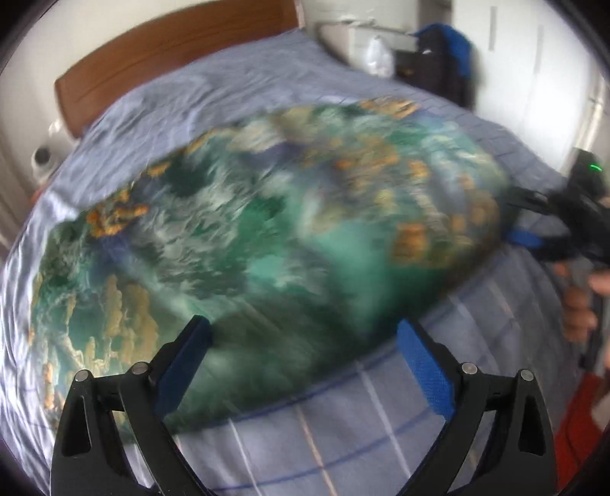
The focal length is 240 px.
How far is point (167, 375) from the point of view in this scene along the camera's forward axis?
63 millimetres

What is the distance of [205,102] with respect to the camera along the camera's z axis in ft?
2.020

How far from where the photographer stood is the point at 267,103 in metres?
0.524

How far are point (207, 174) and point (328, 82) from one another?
66.2 cm

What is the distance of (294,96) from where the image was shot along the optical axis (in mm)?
541

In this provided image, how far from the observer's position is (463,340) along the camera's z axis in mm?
142

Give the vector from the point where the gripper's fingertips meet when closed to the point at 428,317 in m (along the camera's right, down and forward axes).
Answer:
(0.100, 0.018, 0.029)

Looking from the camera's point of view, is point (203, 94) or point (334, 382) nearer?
point (334, 382)

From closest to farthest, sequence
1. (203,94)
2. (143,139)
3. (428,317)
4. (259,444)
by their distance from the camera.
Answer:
(259,444)
(428,317)
(143,139)
(203,94)

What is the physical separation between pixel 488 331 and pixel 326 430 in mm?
152

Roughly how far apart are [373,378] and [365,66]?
1.645 m

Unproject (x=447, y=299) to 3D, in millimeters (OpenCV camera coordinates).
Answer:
(124, 41, 166)

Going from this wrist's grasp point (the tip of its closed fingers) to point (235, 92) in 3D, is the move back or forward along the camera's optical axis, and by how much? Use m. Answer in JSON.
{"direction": "forward", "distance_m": 0.514}

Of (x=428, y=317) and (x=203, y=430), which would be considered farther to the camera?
(x=428, y=317)

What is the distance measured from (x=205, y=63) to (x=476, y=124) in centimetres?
132.4

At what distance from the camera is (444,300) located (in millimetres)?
165

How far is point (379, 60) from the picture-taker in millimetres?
1053

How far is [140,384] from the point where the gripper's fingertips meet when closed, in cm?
9.4

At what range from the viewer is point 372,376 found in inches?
5.45

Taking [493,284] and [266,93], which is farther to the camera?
[266,93]

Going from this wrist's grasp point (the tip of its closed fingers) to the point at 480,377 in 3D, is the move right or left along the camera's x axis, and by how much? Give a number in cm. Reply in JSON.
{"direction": "right", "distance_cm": 6.3}

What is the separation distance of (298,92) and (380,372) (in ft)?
2.267

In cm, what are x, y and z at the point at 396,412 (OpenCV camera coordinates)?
(6.5, 11.0, 12.1)

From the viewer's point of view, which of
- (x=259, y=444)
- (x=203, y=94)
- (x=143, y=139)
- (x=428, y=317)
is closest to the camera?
(x=259, y=444)

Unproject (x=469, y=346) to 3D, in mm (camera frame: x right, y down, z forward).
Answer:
(133, 76, 138)

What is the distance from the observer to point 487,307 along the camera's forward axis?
15.4 centimetres

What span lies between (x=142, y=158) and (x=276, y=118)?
0.365 m
